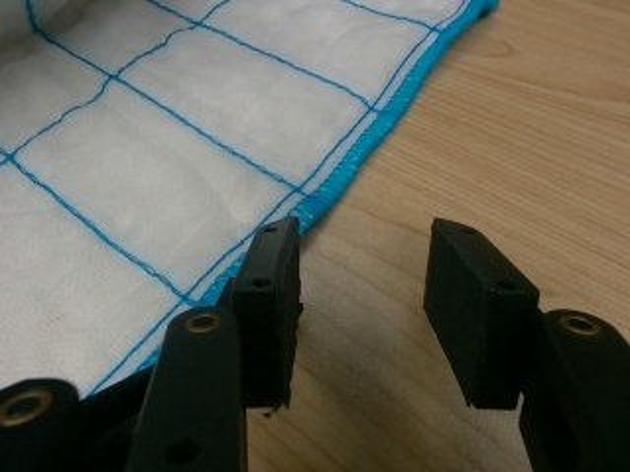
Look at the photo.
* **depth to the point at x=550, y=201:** 13.2 cm
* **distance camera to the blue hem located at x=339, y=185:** 13.6 cm
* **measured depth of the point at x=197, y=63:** 16.9 cm
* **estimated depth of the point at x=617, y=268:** 11.9 cm
